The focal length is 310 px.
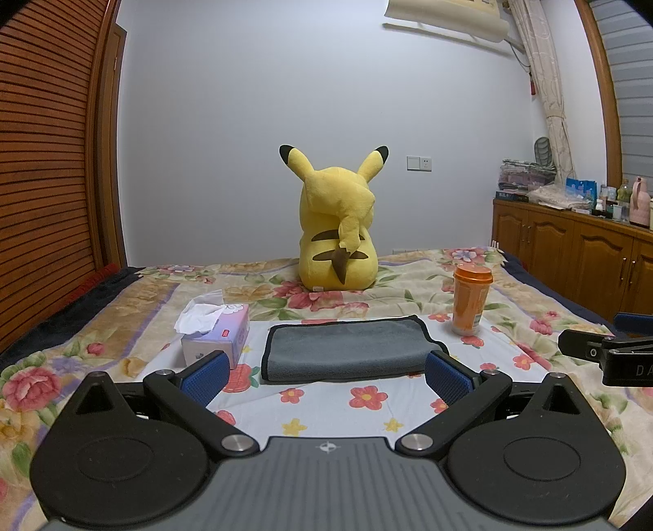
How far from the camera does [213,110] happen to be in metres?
1.519

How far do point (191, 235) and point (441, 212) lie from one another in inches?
63.68

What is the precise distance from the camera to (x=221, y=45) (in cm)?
137.0

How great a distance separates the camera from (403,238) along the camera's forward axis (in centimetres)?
190.6

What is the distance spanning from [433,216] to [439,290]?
3.862 ft

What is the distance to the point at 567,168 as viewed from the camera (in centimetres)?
135.6

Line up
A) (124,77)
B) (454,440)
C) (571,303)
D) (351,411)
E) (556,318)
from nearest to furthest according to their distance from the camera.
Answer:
(454,440)
(351,411)
(556,318)
(571,303)
(124,77)

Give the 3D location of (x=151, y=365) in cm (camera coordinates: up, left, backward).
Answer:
(-14.2, 30.9, -44.6)

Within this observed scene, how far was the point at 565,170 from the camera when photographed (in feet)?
4.506

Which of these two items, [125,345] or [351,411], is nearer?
[351,411]

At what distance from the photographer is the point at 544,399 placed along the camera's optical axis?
0.068 meters

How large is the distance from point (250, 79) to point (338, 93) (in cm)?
54.0

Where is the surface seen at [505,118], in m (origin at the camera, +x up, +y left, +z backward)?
(1.175, -1.247, -1.667)

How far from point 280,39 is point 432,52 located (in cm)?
99.2

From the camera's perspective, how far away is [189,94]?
1.459 metres

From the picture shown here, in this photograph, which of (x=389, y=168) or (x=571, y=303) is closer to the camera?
(x=571, y=303)

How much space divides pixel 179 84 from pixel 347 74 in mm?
1055

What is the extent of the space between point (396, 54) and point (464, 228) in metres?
1.266

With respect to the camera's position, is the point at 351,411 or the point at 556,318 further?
the point at 556,318

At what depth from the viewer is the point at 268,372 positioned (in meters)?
0.427

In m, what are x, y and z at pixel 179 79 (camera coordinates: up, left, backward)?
(1.271, 0.944, -1.411)

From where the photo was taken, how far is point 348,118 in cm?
163.1

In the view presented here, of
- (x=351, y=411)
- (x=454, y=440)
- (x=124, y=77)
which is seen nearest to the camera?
(x=454, y=440)
